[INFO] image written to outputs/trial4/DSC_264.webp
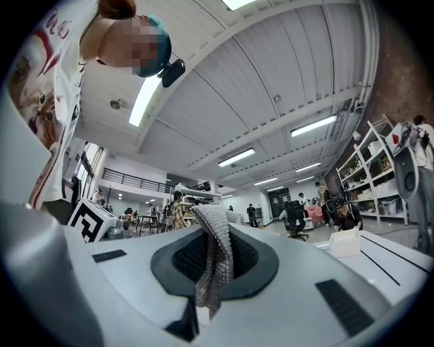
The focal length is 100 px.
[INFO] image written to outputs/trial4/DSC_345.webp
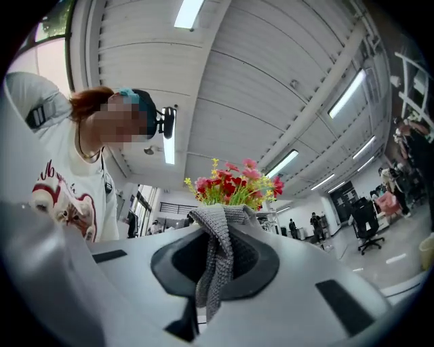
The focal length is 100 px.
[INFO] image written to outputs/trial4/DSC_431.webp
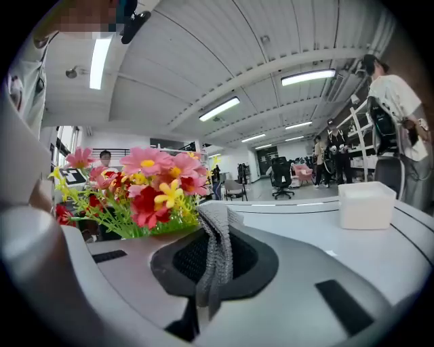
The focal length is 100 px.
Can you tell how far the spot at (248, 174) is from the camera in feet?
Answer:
16.5 feet
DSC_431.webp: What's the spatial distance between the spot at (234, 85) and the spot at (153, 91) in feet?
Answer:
5.9 feet
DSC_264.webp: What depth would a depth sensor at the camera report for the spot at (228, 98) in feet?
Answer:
5.5 feet
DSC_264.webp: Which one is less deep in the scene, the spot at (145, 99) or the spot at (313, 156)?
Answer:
the spot at (145, 99)
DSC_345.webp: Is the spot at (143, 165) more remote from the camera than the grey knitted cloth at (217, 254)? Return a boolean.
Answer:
true
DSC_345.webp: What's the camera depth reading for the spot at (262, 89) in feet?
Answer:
4.4 feet
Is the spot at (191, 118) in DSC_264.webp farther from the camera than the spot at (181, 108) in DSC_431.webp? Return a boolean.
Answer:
false
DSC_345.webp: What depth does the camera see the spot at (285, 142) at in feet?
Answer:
6.6 feet
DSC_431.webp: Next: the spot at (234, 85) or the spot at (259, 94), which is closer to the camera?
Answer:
the spot at (234, 85)
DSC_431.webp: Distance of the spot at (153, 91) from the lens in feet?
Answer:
5.6 feet
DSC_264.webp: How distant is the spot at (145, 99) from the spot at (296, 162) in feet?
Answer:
19.1 feet
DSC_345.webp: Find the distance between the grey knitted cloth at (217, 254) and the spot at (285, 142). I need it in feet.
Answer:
8.5 feet
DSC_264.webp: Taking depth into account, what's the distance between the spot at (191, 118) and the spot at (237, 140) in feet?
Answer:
4.4 feet
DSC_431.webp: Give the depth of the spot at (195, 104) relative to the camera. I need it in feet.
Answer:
8.2 feet
